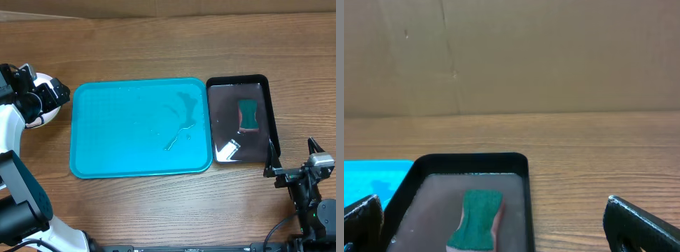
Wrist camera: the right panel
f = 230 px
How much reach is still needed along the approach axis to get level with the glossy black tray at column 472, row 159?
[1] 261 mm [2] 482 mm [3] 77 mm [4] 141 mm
1
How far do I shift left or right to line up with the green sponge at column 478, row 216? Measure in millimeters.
left: 18 mm
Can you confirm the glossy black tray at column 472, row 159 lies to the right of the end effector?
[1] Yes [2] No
2
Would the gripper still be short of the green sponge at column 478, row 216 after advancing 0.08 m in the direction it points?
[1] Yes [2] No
1
